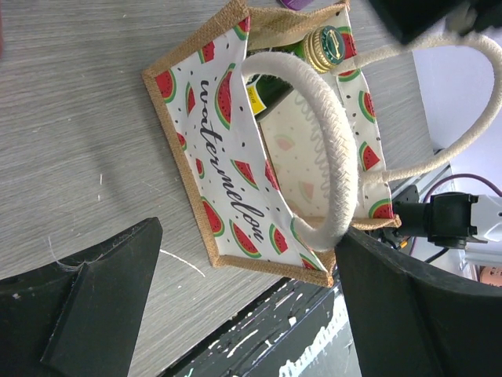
What is the projected distance from the fingertips to the green bottle @ [321, 49] along the approach direction?
Answer: 112 millimetres
How far does the hand need to go straight ahead to be even with the bag @ [249, 228]?
Answer: 69 millimetres
Is the green bottle @ [321, 49] left or right of the robot hand?
Answer: right
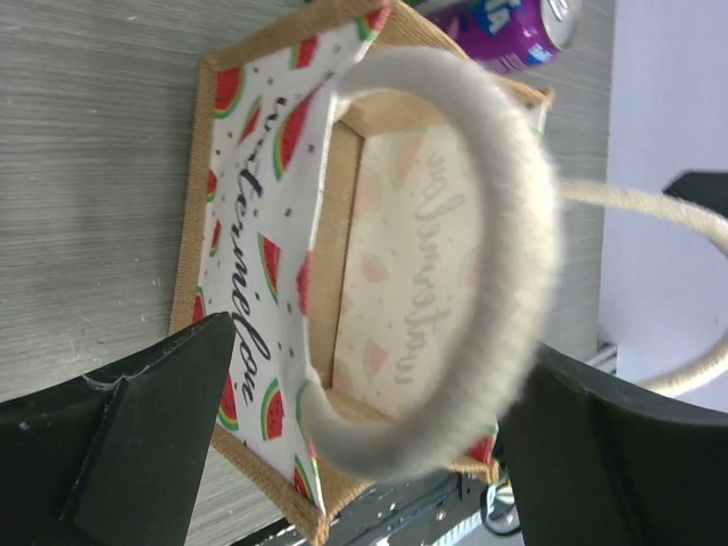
What is the projected distance from the fingertips to the purple can @ [509, 34] along the approach direction?
Answer: 247 millimetres
How far does the hand need to go straight ahead to be even with the cream loop handle @ [701, 370]?
Answer: 13 millimetres
Is the purple can @ [509, 34] left or right of the robot hand?
Answer: right
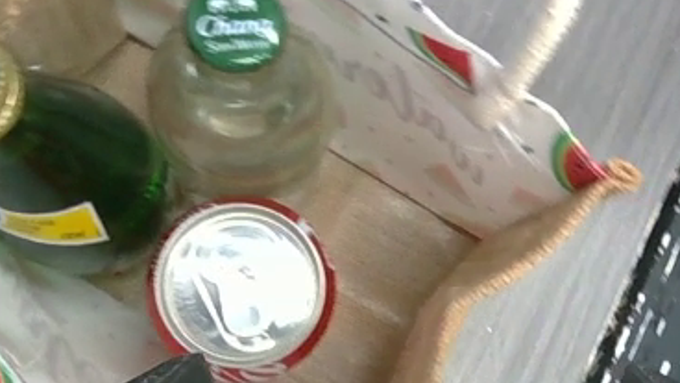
What is the projected distance from the fingertips to the green bottle @ [50, 161] along the approach direction?
Answer: 76 millimetres
Is the green bottle @ [50, 161] left or right of the robot hand?
Answer: left
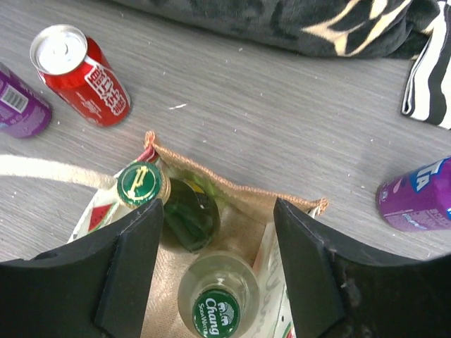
What is the projected distance from the fingertips to the purple Fanta can @ [414, 202] along the approach direction?
Answer: 65 millimetres
Is the red can @ [71, 63] left or right of the robot hand?
Answer: left
